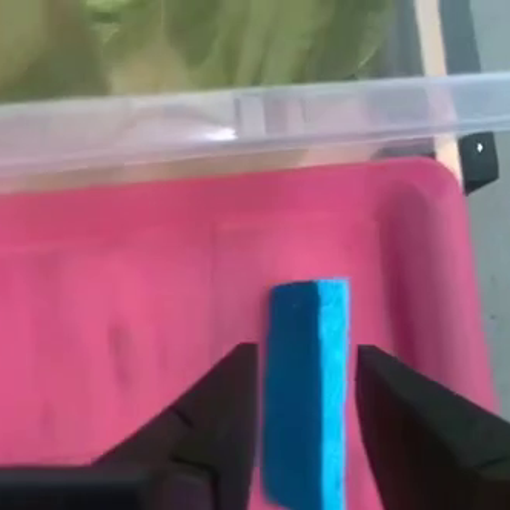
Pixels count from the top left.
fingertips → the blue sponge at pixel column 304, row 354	9.5 centimetres
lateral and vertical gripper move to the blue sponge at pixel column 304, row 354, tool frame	right by 0.8 centimetres, down by 4.5 centimetres
